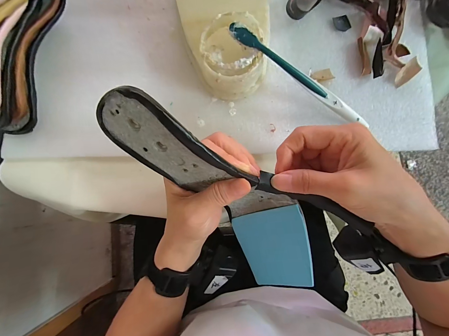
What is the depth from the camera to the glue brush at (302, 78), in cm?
23.7
